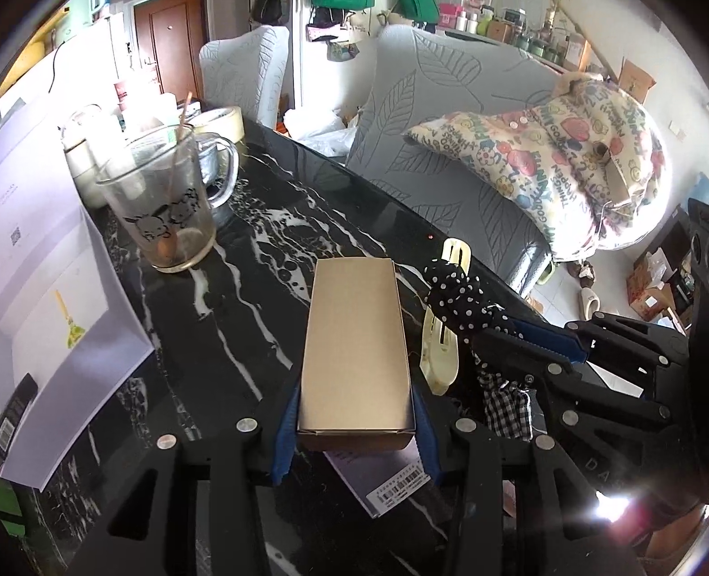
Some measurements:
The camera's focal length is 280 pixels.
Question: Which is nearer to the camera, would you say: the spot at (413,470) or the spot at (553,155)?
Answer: spot at (413,470)

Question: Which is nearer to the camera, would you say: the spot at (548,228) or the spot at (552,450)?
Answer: spot at (552,450)

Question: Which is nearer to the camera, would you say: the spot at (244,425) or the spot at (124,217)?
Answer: spot at (244,425)

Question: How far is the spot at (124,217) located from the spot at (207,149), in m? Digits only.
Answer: 0.140

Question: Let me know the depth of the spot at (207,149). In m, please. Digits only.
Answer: 0.242

